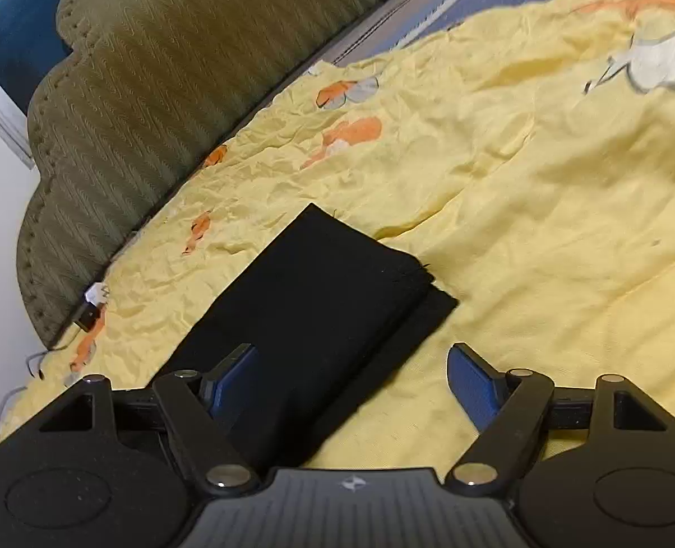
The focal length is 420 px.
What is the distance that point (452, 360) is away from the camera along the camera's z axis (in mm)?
132

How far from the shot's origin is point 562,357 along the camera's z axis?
0.121m

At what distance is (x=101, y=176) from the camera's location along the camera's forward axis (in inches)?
42.12

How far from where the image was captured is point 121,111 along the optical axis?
1053 millimetres

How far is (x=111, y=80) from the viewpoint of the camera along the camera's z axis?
1.015 meters

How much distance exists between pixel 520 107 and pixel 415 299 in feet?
0.433

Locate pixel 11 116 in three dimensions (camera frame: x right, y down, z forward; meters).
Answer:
(-1.019, -0.470, 0.938)

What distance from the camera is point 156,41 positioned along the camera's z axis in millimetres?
1047

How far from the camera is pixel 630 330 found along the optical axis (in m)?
0.109

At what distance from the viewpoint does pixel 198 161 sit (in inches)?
47.66

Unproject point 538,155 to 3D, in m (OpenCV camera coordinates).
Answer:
(0.092, -0.054, 0.172)

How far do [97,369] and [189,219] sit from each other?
26.0cm

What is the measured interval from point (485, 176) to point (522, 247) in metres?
0.058

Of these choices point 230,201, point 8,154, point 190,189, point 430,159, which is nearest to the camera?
point 430,159

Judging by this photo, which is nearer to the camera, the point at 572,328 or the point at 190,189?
the point at 572,328

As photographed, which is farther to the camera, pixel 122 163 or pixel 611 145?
pixel 122 163

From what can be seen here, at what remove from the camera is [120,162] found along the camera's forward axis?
3.573ft

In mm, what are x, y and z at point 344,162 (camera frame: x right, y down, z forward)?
(5, -92, 338)

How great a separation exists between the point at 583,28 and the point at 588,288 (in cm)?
23.5

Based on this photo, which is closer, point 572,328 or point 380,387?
point 572,328

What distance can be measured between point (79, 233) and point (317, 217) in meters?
1.109

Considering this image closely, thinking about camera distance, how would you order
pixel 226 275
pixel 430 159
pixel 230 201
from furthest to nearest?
pixel 230 201 > pixel 226 275 > pixel 430 159

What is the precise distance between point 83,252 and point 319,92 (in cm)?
87.3
